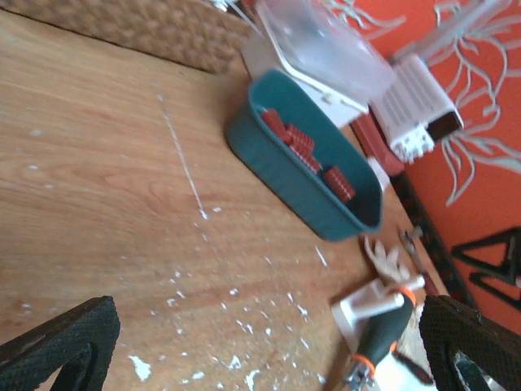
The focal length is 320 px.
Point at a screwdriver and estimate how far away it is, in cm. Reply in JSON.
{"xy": [384, 329], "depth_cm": 33.6}
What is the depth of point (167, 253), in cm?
26.4
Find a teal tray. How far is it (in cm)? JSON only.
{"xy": [335, 221], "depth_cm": 39.1}
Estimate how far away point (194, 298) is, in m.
0.259
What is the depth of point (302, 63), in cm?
46.3
